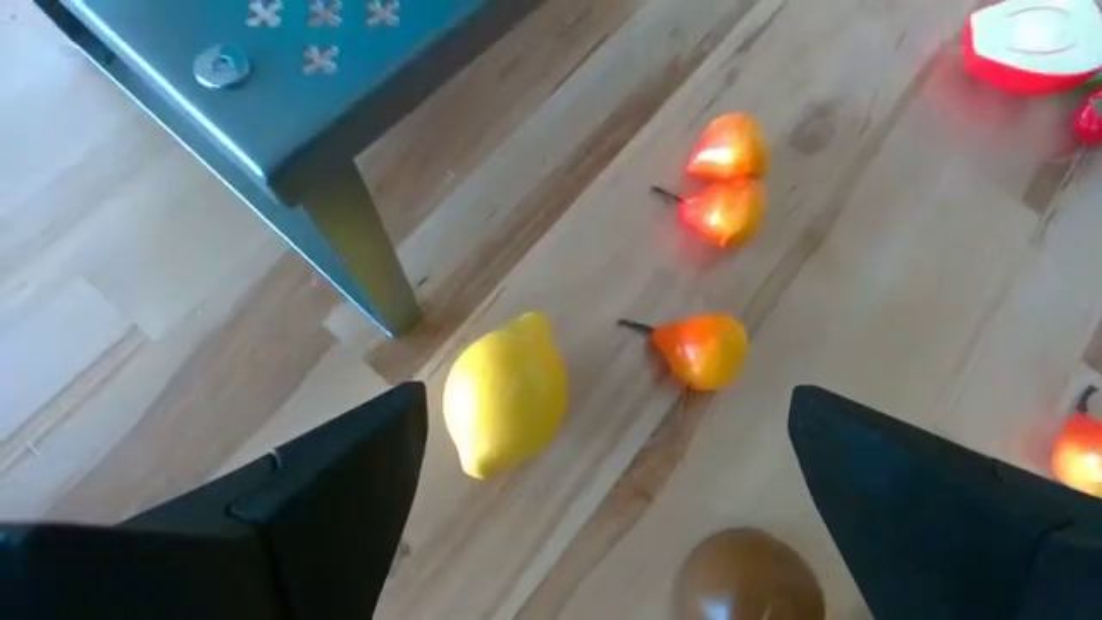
From the camera's view, which side of the brown fruit near column 748, row 579 should I push, right or left, to slide it toward the yellow lemon-shaped fruit near column 507, row 378?
Answer: Right
Which of the yellow lemon-shaped fruit near column 507, row 378 or the brown fruit near column 748, row 579 does not have the other one to its left, from the camera's view?
Answer: The yellow lemon-shaped fruit
